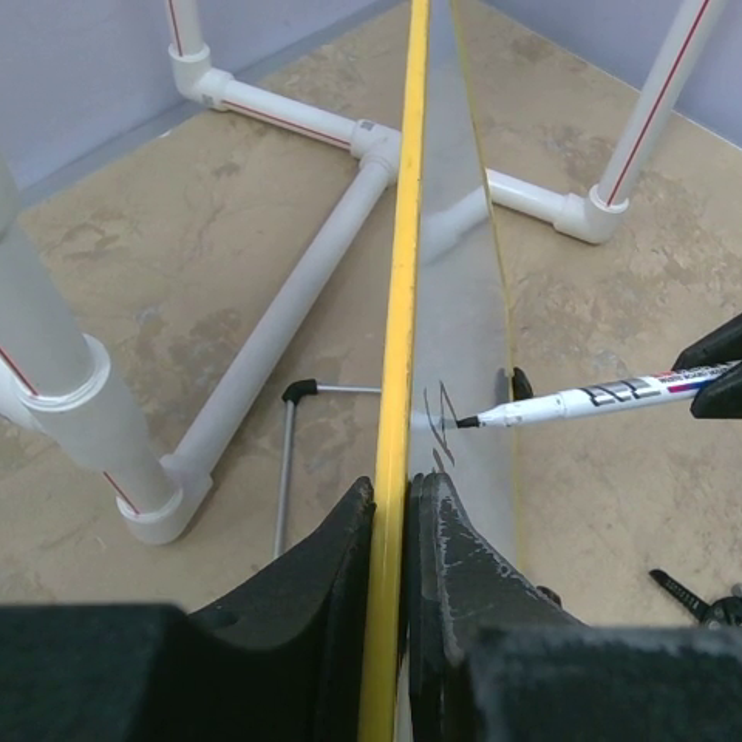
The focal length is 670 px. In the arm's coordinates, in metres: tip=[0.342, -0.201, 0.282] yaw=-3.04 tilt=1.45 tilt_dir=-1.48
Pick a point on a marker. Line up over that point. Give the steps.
Marker: pixel (636, 393)
Where the gripper would land: (404, 485)
Offset right in the picture: about 0.077 m
Offset up in the picture: about 0.055 m
Picture right, in the arm's axes = (cos(yaw), sin(yaw)) = (cos(-3.04), sin(-3.04)) = (-0.995, -0.101)
Picture up, in the arm's axes = (-sin(yaw), cos(yaw)) = (0.101, -0.995)
Move = offset right * picture right + offset up * picture up = 0.077 * (-0.995, -0.101) + 0.055 * (0.101, -0.995) = (-0.071, -0.063) m
Goal = tip + move = (0.342, -0.201) + (-0.071, -0.063) = (0.271, -0.264) m
Length of the move = sqrt((-0.071)^2 + (-0.063)^2) = 0.095 m
Lined up to begin with (within 0.02 m)? 0.095 >= 0.02, so no
